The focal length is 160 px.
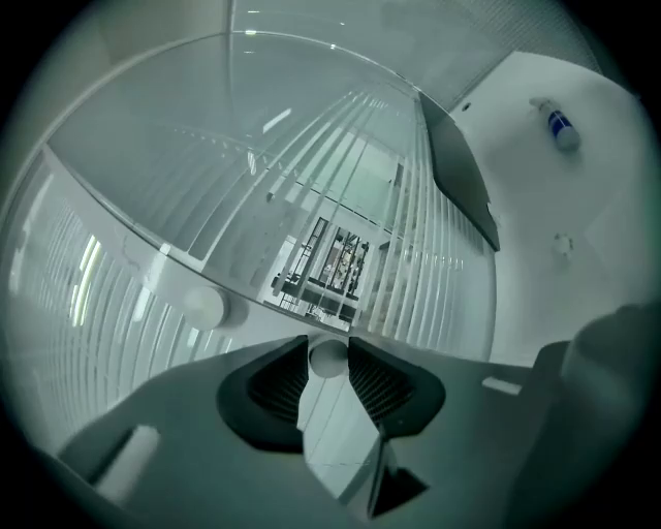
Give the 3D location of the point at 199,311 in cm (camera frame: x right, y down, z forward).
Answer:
(-8.8, 3.3, 8.5)

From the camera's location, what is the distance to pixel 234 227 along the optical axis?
0.13 meters

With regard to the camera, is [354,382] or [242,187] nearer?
[354,382]

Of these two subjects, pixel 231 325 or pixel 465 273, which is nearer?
pixel 231 325

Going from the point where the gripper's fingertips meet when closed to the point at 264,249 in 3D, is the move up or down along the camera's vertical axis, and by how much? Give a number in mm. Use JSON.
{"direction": "up", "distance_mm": 65}

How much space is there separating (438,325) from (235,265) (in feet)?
0.81

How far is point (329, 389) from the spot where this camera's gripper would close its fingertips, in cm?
8.5

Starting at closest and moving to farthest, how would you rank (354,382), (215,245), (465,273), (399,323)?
(354,382) → (215,245) → (399,323) → (465,273)

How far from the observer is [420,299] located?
0.18 metres

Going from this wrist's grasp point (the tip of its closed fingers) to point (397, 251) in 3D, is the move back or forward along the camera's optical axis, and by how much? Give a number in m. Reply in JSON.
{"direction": "forward", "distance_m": 0.072}

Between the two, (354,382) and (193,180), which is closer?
(354,382)

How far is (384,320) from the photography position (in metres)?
0.15

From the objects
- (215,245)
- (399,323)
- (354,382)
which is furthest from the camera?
(399,323)

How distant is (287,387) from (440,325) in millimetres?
202

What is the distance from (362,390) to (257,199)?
187mm

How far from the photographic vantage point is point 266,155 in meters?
0.16

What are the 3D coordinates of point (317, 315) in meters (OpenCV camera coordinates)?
(-0.011, 0.049, 0.138)

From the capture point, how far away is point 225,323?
0.329ft

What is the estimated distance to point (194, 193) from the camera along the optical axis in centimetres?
12.7

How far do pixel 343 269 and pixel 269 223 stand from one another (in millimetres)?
87

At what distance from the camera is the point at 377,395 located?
67 millimetres

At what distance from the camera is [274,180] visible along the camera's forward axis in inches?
6.24

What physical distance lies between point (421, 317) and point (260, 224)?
21.0 centimetres

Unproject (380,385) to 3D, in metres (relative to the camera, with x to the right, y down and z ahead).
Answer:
(0.026, 0.063, 0.066)

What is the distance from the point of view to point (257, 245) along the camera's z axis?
137 mm

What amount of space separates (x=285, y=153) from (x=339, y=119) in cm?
15.1

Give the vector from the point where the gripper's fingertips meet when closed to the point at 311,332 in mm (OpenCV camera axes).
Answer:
(-23, 3, 9)
